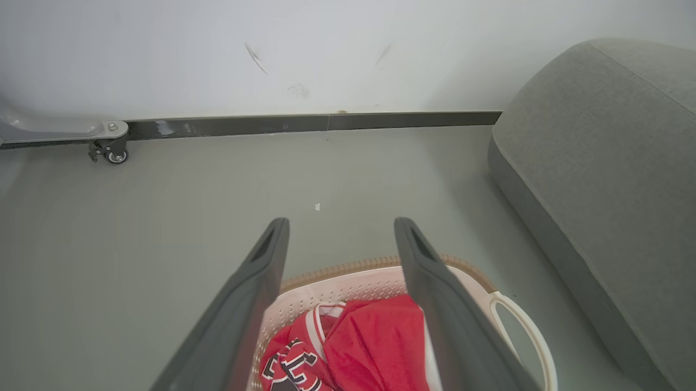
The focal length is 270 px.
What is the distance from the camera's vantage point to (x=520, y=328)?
42.3 centimetres

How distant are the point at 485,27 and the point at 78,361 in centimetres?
87.7

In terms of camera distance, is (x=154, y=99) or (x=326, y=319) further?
(x=154, y=99)

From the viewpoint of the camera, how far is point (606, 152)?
355mm

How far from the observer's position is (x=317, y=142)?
0.62m

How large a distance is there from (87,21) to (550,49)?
937 millimetres

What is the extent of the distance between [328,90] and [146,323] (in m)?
0.51

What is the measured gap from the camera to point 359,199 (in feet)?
1.77

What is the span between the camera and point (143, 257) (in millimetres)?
398

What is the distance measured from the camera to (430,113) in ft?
2.33

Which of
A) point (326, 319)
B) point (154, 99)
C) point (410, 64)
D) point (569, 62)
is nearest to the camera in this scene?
point (326, 319)

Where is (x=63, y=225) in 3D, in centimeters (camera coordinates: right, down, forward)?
(-45.8, 6.1, 40.4)

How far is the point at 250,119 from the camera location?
22.94 inches

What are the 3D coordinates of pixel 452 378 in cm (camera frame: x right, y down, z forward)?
(2.4, 4.4, 5.9)

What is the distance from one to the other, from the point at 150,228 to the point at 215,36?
33.9cm

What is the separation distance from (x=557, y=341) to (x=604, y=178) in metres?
0.28

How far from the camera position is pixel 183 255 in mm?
412

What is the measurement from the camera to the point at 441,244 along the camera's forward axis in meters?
0.51

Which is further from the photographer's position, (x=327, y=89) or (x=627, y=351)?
(x=327, y=89)

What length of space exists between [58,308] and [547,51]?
1068 millimetres

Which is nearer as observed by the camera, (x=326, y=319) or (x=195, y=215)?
(x=326, y=319)

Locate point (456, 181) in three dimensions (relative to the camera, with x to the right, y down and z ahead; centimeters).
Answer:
(25.3, -1.4, 61.7)

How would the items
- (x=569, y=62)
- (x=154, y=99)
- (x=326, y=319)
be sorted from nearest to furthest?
1. (x=326, y=319)
2. (x=569, y=62)
3. (x=154, y=99)
